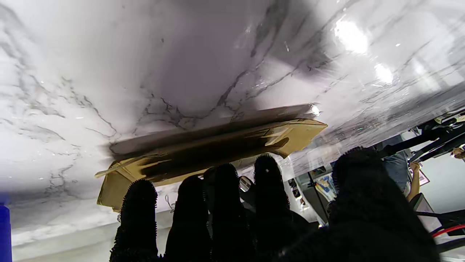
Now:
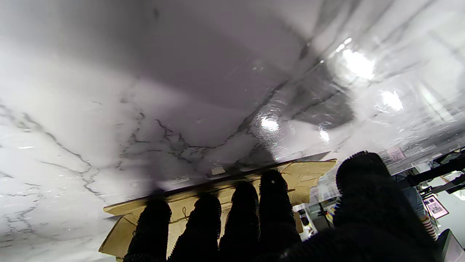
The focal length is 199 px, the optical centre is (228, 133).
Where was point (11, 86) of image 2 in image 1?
[81, 80]
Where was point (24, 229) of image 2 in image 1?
[59, 185]
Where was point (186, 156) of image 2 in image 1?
[181, 124]
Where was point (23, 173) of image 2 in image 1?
[72, 136]
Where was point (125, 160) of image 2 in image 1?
[139, 127]
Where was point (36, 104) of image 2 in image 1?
[92, 90]
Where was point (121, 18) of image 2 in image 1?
[144, 43]
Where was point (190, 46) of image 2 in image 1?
[182, 54]
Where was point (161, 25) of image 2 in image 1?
[165, 45]
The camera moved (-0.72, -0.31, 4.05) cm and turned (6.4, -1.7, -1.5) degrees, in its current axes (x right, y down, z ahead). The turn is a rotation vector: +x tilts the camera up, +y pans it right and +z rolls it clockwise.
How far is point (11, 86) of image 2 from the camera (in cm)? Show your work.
Match in image 1: (81, 80)
Lens distortion: too large to triangulate
Depth ≈ 4.6 cm
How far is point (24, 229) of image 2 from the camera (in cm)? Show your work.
Match in image 1: (59, 185)
Lens distortion: too large to triangulate
Depth ≈ 12.9 cm
